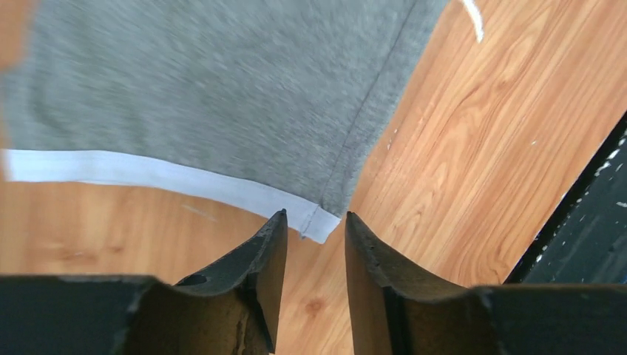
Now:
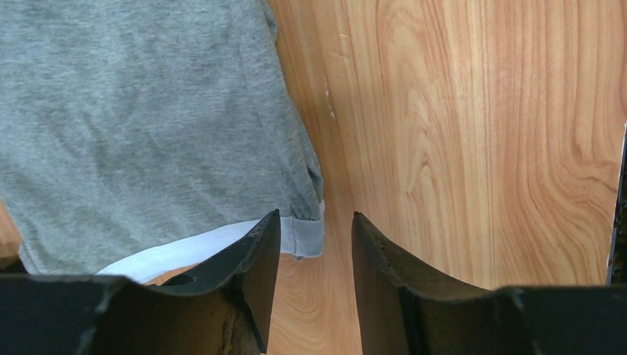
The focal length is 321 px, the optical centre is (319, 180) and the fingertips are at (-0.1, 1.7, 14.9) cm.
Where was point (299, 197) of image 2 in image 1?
[336, 194]
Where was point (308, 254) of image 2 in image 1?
[314, 237]
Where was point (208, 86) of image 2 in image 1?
[329, 78]
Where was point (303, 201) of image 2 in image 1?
[337, 199]
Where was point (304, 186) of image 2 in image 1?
[350, 190]
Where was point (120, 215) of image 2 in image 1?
[159, 116]
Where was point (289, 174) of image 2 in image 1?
[344, 176]
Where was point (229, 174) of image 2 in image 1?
[290, 146]
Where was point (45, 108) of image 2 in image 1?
out of view
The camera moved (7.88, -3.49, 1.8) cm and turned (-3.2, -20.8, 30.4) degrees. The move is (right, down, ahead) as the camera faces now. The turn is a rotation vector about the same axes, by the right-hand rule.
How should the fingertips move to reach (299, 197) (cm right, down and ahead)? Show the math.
In image 1: (336, 194)
Lens distortion: small
Corrected for the turn = (336, 194) rotated by (3.2, 20.8, -30.4) degrees = (455, 133)
Disparity in x = 455 - 299 = 156 px
Pixels from centre = 455 - 319 = 136 px
Depth = (focal length * move right - pixels from centre * move ahead) / disparity = (321 * 7.88 - 136 * 1.8) / 156 = (2529.48 - 244.8) / 156 = 2284.68 / 156 = 14.6 cm
Right of the camera = (x - centre x) * depth / focal length = (299 - 319) * 14.6 / 321 = -0.9 cm
Down from the camera = (y - centre y) * depth / focal length = (197 - 180) * 14.6 / 321 = 0.8 cm
From the fingertips = (right, down, depth) - fingertips = (-0.9, 0.8, 14.6) - (-0.1, 1.7, 14.9) = (-0.8, -0.9, -0.3) cm
Is that point where the fingertips would close? maybe
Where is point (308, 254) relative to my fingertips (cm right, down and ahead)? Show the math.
In image 1: (314, 237)
Lens distortion: small
Corrected for the turn = (314, 237) rotated by (3.2, 20.8, -30.4) degrees = (457, 185)
Disparity in x = 457 - 308 = 149 px
Pixels from centre = 457 - 319 = 138 px
Depth = (focal length * move right - pixels from centre * move ahead) / disparity = (321 * 7.88 - 138 * 1.8) / 149 = (2529.48 - 248.4) / 149 = 2281.08 / 149 = 15.3 cm
Right of the camera = (x - centre x) * depth / focal length = (308 - 319) * 15.3 / 321 = -0.5 cm
Down from the camera = (y - centre y) * depth / focal length = (254 - 180) * 15.3 / 321 = 3.5 cm
From the fingertips = (right, down, depth) - fingertips = (-0.5, 3.5, 15.3) - (-0.1, 1.7, 14.9) = (-0.4, 1.8, 0.4) cm
Is that point where the fingertips would close? maybe
